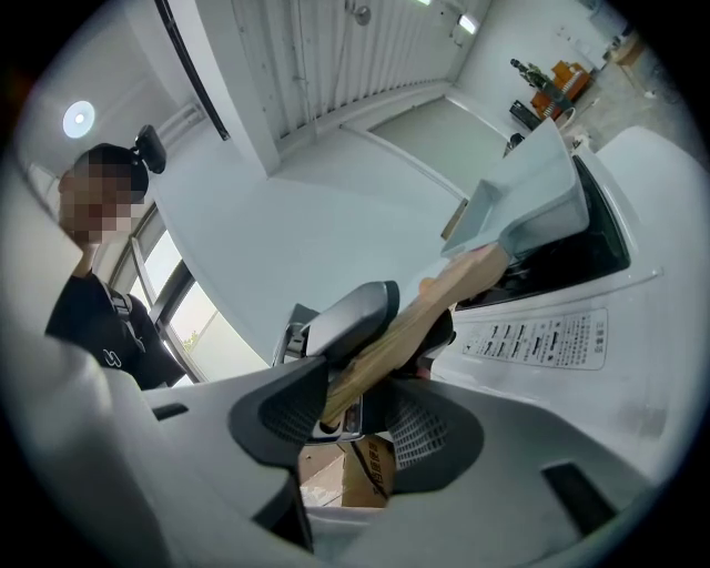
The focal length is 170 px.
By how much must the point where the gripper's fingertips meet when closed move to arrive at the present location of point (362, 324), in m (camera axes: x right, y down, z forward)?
(0.010, -0.029, -0.020)

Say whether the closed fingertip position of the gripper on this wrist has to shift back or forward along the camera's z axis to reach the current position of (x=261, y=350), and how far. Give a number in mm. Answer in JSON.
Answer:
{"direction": "forward", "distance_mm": 964}

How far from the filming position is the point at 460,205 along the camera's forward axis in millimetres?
1433

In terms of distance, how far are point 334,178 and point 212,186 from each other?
1.349 meters

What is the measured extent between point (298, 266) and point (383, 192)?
1001 millimetres

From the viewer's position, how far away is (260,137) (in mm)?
994

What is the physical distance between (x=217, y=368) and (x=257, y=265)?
1213 mm

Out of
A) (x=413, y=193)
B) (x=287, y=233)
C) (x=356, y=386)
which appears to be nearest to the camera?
(x=356, y=386)

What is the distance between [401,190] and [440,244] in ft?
2.088

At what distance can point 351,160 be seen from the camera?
1497 mm

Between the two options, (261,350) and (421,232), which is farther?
(421,232)

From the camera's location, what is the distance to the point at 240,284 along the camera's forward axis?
1161mm

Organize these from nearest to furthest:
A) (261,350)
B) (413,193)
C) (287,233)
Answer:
(261,350)
(287,233)
(413,193)

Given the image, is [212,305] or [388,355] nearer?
[388,355]

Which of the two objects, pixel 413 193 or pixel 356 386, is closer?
pixel 356 386

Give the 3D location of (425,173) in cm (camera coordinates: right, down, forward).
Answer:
(73.1, -112.7, 153.4)

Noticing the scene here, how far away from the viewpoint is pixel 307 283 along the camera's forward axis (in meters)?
1.205

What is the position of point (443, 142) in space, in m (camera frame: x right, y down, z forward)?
(1.347, -2.136, 2.000)

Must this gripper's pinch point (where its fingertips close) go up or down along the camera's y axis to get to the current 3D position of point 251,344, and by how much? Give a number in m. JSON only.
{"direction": "down", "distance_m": 0.430}

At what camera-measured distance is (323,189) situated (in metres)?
1.388

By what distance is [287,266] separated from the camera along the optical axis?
1219 millimetres

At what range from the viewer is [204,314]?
54.42 inches

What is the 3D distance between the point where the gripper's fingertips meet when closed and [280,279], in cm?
123.2

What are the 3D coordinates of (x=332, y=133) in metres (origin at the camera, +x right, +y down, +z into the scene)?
(-0.289, -1.718, 1.590)

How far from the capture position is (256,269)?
1.197 metres

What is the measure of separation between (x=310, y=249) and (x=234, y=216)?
2.698 feet

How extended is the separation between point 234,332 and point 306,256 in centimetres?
106.6
